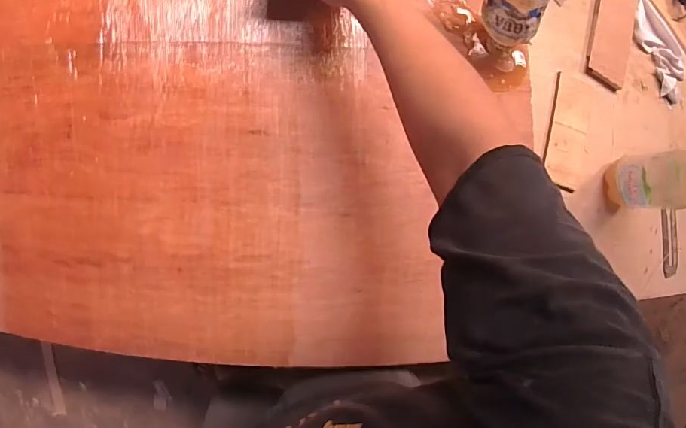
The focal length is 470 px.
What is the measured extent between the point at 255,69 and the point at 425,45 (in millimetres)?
277

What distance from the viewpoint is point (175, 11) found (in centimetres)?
57.6

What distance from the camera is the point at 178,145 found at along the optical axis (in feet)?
1.939

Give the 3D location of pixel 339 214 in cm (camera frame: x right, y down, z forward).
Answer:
(-0.4, 0.1, 62.6)

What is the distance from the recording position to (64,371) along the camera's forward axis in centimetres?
134.0

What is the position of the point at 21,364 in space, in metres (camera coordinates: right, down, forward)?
(-1.089, 0.586, 1.289)

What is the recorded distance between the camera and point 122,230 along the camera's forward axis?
0.584m

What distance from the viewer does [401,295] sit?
64.3 centimetres

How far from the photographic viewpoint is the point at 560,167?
0.685 metres

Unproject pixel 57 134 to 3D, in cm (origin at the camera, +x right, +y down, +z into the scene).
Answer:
(-40.3, -10.2, 56.0)

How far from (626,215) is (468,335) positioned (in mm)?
610

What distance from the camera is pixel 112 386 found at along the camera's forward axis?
4.528 feet

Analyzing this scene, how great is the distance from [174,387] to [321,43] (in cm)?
127.4

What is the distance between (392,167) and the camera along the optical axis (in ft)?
2.071

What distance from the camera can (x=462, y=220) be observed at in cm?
33.4

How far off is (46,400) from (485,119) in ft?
5.527
